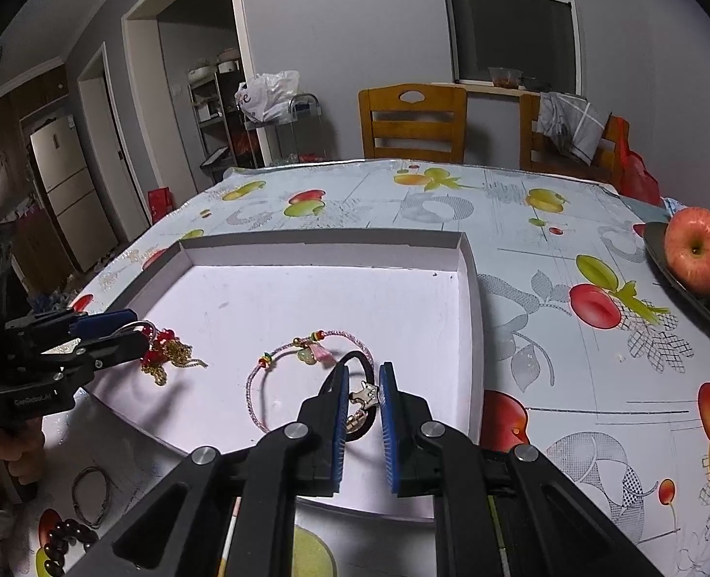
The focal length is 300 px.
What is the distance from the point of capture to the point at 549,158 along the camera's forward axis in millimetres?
831

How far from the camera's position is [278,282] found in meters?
0.256

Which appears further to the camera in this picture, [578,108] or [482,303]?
[578,108]

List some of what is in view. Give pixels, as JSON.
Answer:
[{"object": "pink beaded bracelet", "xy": [268, 366]}, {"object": "dark bead bracelet", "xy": [63, 542]}, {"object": "apple", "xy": [696, 254]}, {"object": "star charm", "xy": [365, 394]}]

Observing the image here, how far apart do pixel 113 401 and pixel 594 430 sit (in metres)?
0.333

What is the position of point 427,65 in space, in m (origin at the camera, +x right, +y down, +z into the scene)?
(0.275, -0.876, 0.913)

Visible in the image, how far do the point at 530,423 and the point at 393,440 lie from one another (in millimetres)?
106

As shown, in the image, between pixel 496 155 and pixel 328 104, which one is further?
pixel 328 104

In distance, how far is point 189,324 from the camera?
23.0 centimetres

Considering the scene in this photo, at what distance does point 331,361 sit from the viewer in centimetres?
18.3

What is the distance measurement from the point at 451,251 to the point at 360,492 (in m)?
0.180

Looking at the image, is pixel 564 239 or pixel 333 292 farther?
pixel 564 239

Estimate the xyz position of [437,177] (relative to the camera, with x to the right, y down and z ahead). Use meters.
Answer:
(0.125, -0.172, 0.428)

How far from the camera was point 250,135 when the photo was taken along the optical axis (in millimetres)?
2214

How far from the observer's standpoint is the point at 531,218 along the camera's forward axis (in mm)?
305

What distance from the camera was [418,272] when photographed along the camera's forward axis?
239 mm

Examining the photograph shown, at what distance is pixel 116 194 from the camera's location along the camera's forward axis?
235.1 centimetres

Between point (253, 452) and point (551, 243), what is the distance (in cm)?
31.4
